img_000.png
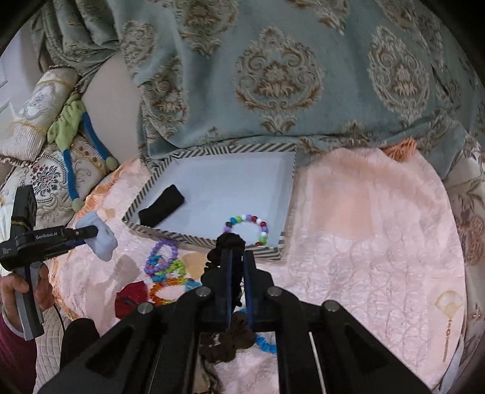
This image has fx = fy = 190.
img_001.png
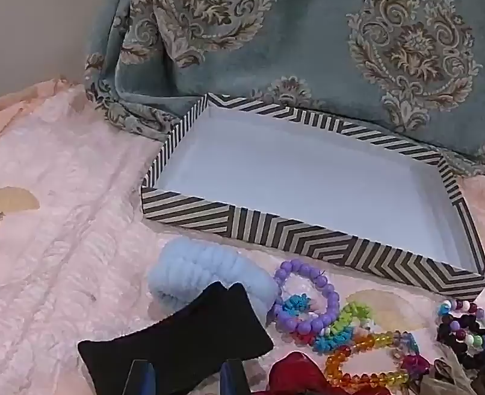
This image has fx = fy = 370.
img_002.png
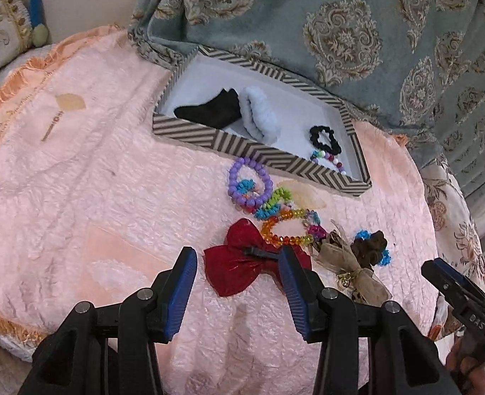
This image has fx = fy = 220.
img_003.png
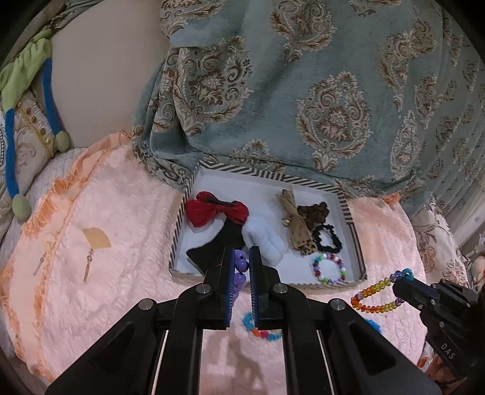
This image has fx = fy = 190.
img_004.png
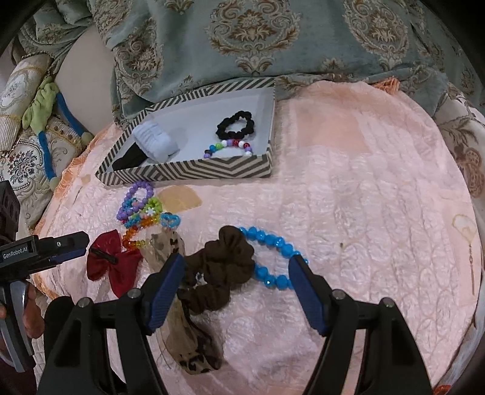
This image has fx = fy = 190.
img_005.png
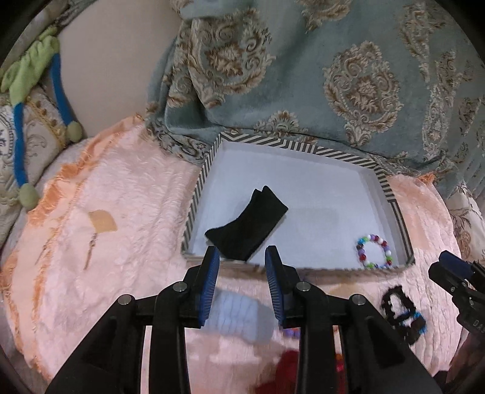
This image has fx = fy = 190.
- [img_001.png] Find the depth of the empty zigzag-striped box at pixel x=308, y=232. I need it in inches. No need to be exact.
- 12 in
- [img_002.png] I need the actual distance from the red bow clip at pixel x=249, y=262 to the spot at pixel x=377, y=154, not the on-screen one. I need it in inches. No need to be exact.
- 17 in
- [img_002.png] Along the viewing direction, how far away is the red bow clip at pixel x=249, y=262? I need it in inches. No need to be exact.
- 7 in
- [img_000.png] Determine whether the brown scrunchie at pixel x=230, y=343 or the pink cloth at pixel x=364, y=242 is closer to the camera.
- The brown scrunchie
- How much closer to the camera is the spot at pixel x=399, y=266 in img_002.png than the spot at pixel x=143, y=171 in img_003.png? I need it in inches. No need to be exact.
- 4 in
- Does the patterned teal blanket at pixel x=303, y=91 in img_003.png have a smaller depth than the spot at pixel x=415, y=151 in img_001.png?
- Yes
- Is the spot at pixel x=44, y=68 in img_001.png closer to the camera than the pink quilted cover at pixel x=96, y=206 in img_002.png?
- No
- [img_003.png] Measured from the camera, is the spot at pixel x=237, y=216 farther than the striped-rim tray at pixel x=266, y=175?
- No
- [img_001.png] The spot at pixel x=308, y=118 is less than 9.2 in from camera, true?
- No
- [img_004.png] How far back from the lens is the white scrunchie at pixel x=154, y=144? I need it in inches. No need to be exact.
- 10 in
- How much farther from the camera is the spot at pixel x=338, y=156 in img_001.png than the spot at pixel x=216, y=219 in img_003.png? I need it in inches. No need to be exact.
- 5 in
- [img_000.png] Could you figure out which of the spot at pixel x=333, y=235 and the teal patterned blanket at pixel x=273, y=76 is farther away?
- The teal patterned blanket at pixel x=273, y=76
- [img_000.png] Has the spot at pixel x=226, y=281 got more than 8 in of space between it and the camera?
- No
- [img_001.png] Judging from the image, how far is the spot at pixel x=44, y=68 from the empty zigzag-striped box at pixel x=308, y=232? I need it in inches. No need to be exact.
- 22 in
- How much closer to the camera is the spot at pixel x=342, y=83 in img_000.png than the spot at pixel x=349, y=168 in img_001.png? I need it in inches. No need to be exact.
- 7 in
